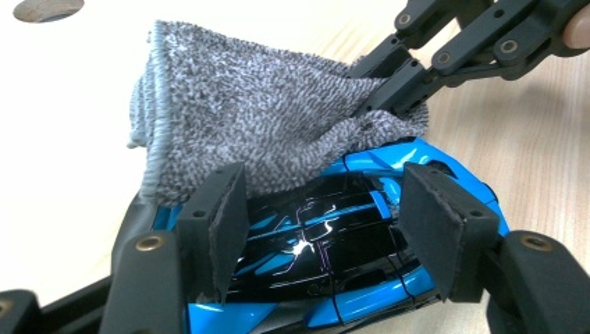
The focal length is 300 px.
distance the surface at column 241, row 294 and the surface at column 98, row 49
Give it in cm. 21.2 cm.
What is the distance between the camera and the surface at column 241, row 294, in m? 0.083 m.
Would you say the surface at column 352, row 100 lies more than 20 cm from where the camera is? No.
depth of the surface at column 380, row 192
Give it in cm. 10.1 cm.
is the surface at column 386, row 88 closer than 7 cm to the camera No.
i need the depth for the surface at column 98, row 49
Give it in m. 0.209 m.
